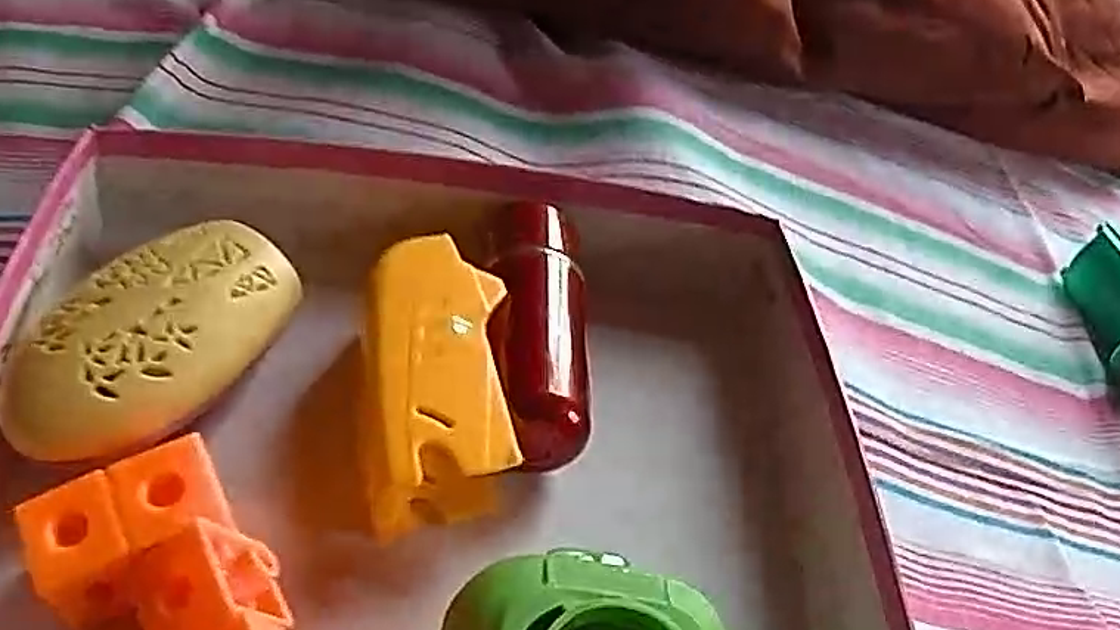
Input: To push the yellow block located at (x=428, y=385) toward the orange cube block located at (x=170, y=577), which side of the yellow block located at (x=428, y=385) does my hand go on, left or right, from the camera's view?
Output: right
Input: Which side edge of the image does the yellow block located at (x=428, y=385) manage to be nearer to than the orange cube block located at (x=170, y=577), left or right?
Output: right
Input: Working up from the photo's lower edge, would the dark red cylinder located at (x=542, y=334) be met later than the orange cube block located at (x=170, y=577)?
Output: yes
